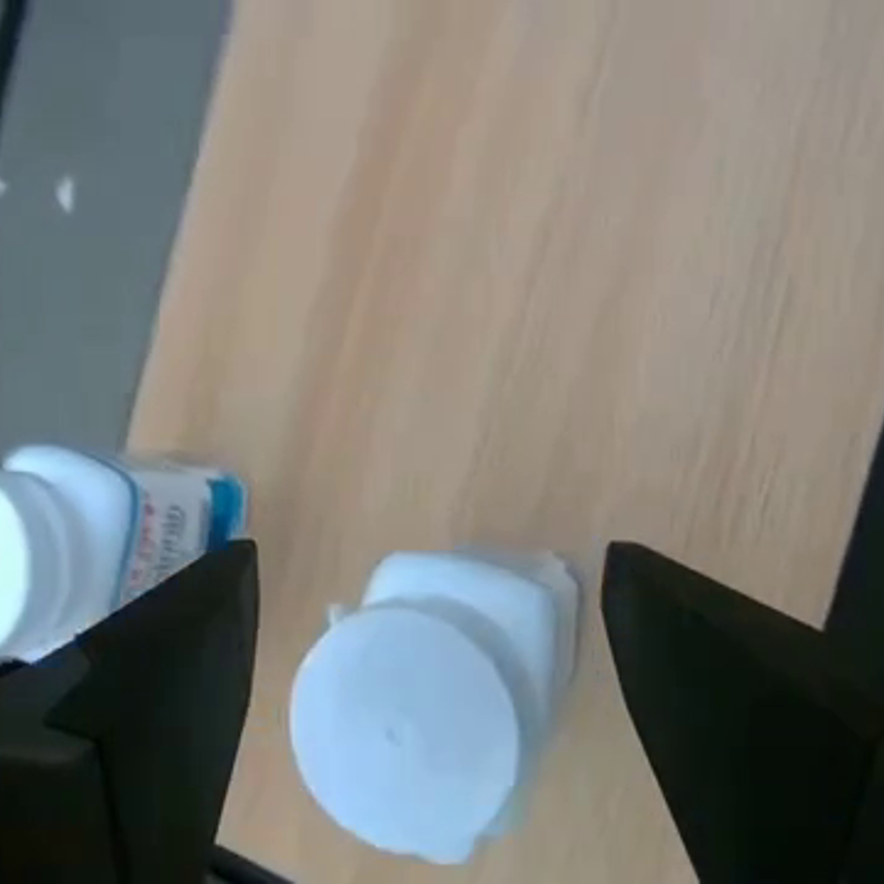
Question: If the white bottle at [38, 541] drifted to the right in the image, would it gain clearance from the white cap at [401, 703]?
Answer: no

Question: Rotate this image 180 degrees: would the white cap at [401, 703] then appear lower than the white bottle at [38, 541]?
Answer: no

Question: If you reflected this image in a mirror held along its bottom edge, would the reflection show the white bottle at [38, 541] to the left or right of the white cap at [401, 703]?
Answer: left

